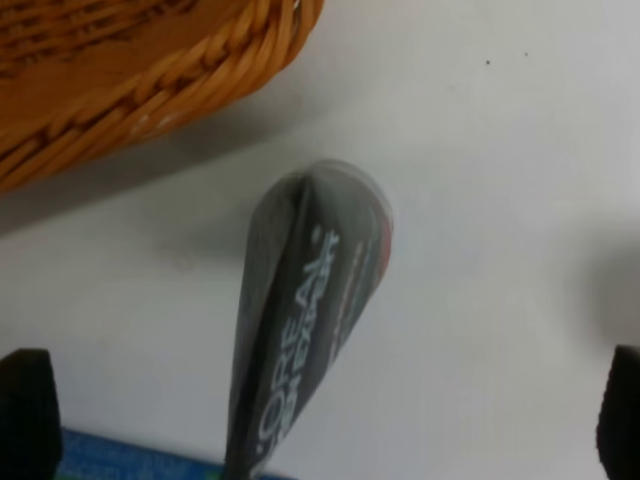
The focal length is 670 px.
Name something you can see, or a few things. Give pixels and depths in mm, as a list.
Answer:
- basket (127, 85): 163 mm
- tube (306, 297): 140 mm

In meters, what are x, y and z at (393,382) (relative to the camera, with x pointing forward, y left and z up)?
(0.262, -0.029, -0.055)

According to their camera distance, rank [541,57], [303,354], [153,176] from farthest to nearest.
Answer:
[153,176], [541,57], [303,354]

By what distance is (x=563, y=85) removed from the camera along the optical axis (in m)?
0.230

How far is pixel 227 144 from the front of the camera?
250 mm

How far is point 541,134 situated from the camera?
0.770 ft

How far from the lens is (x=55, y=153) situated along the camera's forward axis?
0.545ft

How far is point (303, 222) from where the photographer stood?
13.0 centimetres

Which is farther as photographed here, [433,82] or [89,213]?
[89,213]

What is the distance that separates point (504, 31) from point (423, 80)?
31 millimetres

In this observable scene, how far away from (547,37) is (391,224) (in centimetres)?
8.2

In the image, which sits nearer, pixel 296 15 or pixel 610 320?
pixel 296 15

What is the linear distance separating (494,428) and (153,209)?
15.5 cm

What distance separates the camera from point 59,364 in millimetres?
279

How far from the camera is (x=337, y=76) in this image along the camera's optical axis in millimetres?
240

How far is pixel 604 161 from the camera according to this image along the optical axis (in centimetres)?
23.4

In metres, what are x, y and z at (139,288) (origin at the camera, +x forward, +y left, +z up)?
(0.268, 0.072, -0.019)

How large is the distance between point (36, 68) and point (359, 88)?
0.377 feet
